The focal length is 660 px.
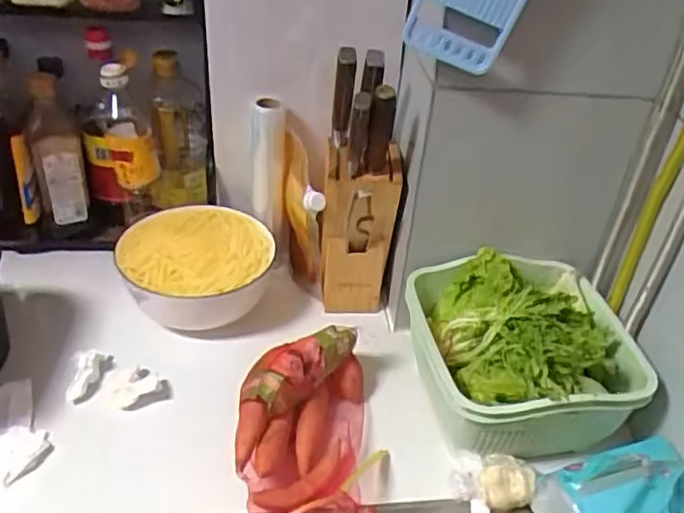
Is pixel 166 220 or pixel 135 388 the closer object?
pixel 135 388

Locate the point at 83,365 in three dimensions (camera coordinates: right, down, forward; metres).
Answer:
(-0.297, 0.125, 0.764)

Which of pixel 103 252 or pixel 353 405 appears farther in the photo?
pixel 103 252

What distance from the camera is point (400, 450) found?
2.560 ft

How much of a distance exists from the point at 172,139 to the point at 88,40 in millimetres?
159

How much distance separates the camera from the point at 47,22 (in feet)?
2.766

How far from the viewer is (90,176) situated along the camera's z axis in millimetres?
995

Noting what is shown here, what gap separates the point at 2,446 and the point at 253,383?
10.30 inches

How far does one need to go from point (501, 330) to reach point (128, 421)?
0.428 m

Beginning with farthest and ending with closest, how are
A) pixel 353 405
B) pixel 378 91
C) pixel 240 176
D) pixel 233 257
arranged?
pixel 240 176 → pixel 233 257 → pixel 353 405 → pixel 378 91

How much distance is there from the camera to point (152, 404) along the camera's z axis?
2.470ft

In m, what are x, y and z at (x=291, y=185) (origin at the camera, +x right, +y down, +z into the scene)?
(-0.068, -0.096, 0.888)

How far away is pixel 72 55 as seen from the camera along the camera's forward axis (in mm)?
874

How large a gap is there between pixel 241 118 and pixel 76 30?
0.756ft

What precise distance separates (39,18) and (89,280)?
34.3 centimetres

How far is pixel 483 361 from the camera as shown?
729 mm

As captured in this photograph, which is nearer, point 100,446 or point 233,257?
point 100,446

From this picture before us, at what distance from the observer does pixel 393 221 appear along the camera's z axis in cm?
84.8

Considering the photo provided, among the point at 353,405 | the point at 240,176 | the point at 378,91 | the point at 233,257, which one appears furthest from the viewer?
the point at 240,176

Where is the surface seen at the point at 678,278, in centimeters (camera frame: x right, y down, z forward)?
(36.2, 2.4, 69.7)

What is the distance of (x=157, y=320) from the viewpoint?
838 millimetres

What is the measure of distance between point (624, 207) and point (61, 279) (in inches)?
29.20

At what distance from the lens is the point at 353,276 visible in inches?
35.19
